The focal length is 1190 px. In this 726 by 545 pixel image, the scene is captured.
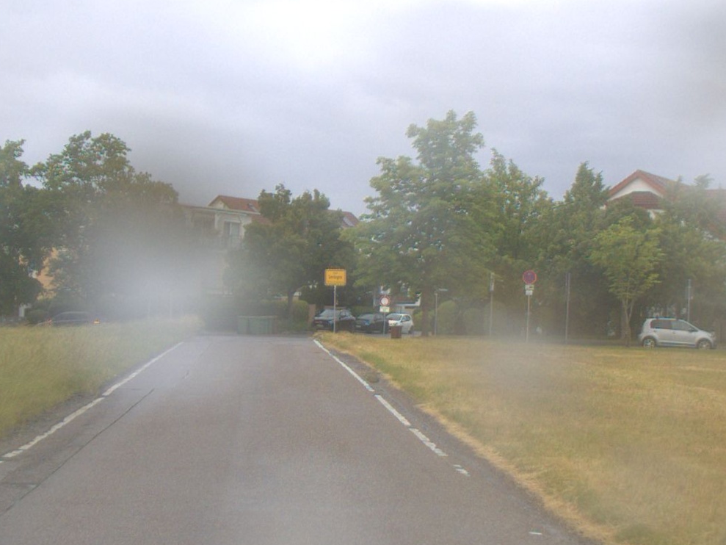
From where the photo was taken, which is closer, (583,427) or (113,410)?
(583,427)

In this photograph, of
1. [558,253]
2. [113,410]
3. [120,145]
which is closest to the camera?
[113,410]

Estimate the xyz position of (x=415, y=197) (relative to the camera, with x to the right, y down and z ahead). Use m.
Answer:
(2.38, -3.24, 54.32)

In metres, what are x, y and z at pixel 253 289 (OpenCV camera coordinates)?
(-6.83, 1.00, 73.93)

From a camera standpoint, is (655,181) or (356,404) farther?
(655,181)

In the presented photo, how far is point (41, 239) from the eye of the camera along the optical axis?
65.2m

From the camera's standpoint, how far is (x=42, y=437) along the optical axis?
1425 cm

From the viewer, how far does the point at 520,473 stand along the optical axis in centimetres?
1138

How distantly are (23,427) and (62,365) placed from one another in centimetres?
393

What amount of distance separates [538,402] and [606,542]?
31.6 ft

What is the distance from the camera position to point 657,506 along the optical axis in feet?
29.4

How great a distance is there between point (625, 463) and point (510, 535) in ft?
11.8

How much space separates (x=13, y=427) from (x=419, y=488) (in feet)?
23.2

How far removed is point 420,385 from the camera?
21.6 m

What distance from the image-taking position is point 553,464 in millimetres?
11498

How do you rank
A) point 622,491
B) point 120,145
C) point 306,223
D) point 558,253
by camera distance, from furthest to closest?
point 306,223, point 558,253, point 120,145, point 622,491

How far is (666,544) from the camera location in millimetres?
7666

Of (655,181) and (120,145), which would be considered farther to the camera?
(655,181)

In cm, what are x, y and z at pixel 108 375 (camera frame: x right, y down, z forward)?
(-522, 201, 2404)

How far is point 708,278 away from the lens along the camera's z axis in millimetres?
65347

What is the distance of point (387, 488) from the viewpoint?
33.2 feet

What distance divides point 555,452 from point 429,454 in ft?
4.27

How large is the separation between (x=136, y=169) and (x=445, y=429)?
1843 inches
